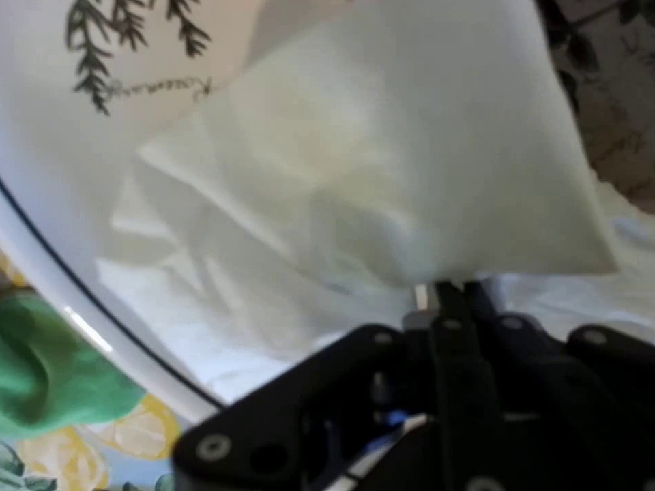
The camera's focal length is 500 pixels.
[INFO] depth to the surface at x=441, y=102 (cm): 13.4
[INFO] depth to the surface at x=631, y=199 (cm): 15.2
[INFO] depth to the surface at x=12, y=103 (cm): 13.3
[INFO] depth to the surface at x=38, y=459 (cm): 36.2
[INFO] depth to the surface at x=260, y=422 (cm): 9.2
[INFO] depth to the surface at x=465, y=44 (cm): 12.9
